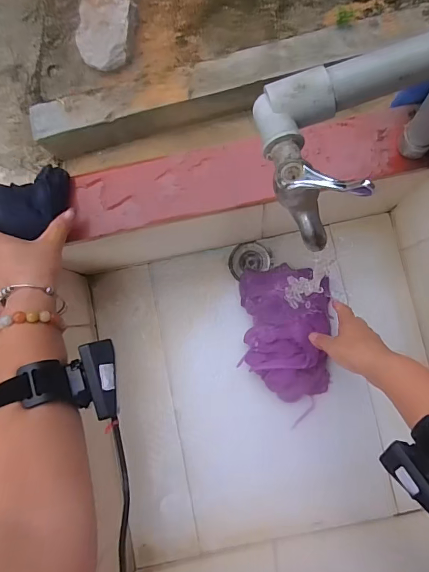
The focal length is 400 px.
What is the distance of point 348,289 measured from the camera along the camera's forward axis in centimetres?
62.5

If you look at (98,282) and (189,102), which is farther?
(189,102)

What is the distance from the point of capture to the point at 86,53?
138.6 cm

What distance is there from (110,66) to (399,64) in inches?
52.03

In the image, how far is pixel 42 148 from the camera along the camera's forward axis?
151.4cm

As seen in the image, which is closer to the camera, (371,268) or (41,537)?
(41,537)

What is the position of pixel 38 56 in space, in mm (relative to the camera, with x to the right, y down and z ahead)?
(-630, -825, 1465)

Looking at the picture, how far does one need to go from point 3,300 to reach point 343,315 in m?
0.39

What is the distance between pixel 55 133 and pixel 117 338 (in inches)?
41.13

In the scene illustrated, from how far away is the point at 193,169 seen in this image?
0.49 meters

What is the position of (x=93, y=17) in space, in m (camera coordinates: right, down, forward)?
(-0.399, -0.888, 1.334)

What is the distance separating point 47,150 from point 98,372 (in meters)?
1.36

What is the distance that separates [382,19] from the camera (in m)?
1.28

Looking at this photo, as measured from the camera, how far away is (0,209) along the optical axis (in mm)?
475

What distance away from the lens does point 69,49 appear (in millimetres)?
1435

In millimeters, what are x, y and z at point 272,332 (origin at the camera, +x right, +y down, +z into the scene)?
(86, 67, 585)

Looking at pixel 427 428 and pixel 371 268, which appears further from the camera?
pixel 371 268

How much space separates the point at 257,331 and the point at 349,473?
0.833 feet

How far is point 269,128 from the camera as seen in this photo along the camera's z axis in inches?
11.47

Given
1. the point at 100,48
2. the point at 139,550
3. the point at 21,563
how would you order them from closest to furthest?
the point at 21,563 < the point at 139,550 < the point at 100,48

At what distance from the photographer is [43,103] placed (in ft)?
4.65

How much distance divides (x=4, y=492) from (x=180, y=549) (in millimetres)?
423

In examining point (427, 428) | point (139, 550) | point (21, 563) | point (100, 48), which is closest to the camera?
point (21, 563)
